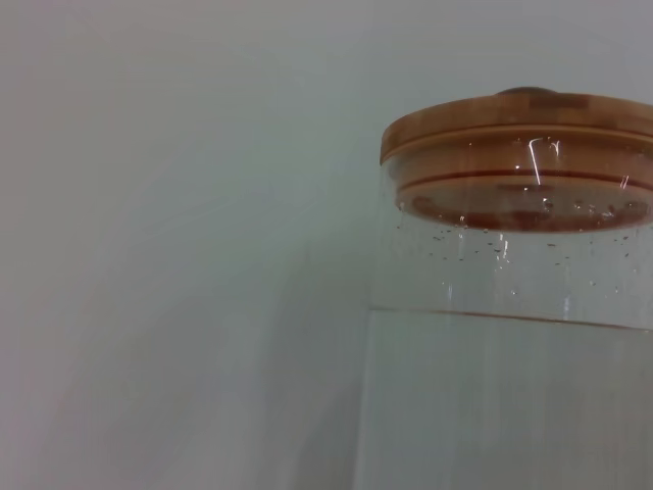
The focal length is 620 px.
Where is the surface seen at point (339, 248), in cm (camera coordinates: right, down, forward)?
(1.3, 0.0, 41.7)

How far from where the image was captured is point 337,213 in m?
0.420

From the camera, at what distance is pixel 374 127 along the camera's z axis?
1.422 ft

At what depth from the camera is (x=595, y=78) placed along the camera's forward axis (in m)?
0.460

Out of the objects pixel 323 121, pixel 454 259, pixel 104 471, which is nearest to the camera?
pixel 454 259

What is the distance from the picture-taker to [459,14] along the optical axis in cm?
45.5

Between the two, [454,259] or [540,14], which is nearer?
[454,259]

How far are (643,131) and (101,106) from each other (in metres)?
0.321

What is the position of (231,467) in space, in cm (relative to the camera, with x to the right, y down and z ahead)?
(-5.5, 13.6, 38.7)

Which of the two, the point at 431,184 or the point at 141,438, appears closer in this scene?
the point at 431,184

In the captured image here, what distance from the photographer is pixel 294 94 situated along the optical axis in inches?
16.96

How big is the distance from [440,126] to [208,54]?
218mm

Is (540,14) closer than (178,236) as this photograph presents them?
No

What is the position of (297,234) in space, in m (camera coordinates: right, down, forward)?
(-0.015, -0.009, 0.415)

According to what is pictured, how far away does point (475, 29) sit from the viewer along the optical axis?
1.492 feet

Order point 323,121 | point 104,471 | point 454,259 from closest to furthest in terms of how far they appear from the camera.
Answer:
point 454,259
point 104,471
point 323,121

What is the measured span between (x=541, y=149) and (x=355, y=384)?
0.210 meters

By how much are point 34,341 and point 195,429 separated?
11.2 centimetres

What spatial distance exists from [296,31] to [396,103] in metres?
0.087

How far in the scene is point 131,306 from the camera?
39.5cm

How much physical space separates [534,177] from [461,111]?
4.1 centimetres

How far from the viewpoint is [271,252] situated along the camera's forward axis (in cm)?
41.1

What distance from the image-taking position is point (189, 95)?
42.2 centimetres
